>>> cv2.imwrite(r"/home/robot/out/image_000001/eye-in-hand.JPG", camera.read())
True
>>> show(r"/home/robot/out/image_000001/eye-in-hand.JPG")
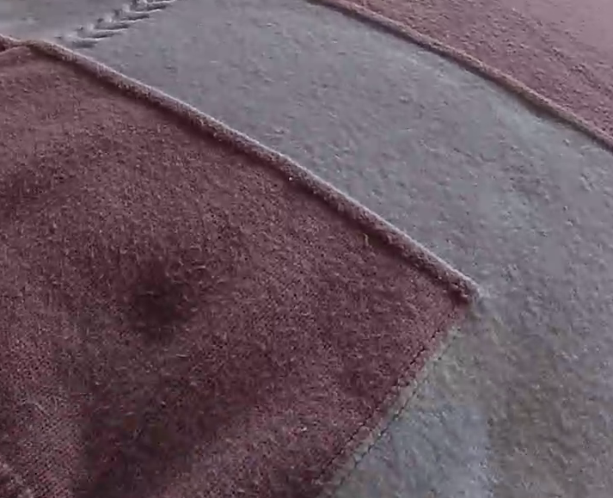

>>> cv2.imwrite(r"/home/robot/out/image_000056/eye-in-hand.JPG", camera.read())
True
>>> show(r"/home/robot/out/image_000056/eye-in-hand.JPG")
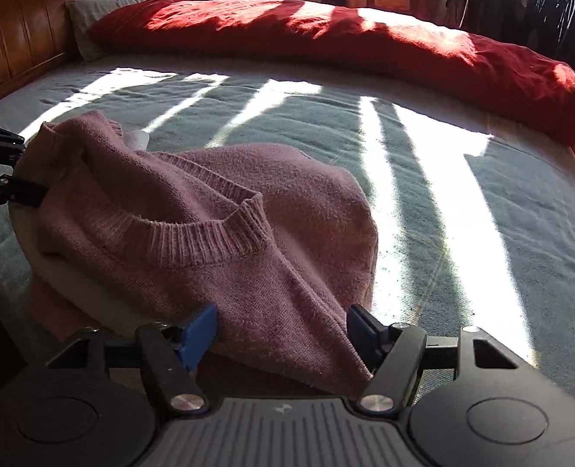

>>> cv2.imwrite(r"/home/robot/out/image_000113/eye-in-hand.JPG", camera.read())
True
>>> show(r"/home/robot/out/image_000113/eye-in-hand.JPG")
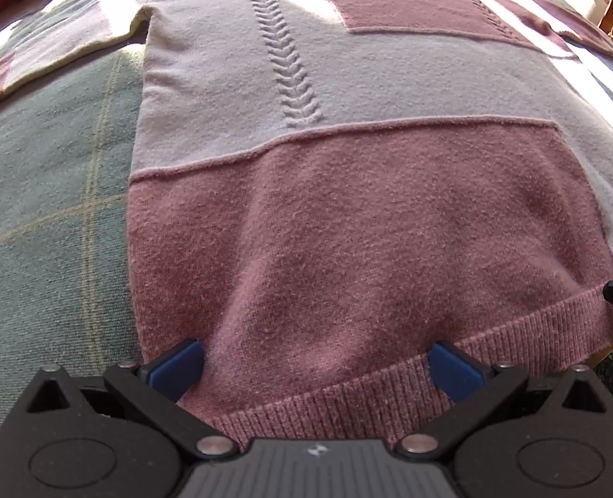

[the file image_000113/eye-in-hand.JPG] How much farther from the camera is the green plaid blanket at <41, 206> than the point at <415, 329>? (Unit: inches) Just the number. 0.9
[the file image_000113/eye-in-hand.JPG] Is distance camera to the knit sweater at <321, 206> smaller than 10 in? Yes
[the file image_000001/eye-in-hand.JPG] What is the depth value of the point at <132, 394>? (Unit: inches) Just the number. 6.4
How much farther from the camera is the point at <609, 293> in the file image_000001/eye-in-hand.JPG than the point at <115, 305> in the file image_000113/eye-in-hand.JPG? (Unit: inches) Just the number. 1.7
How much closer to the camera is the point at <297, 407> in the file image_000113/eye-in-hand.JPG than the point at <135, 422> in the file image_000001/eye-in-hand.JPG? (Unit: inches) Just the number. 1.0
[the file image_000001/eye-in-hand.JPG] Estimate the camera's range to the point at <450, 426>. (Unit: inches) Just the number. 6.3
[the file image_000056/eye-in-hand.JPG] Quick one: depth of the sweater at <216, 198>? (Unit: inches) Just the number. 6.5
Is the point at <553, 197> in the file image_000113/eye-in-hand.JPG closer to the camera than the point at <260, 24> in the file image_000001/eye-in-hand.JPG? Yes
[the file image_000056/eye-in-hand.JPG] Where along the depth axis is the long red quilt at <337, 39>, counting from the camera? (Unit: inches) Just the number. 26.3
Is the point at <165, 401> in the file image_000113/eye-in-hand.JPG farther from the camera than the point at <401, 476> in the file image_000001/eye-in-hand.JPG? No
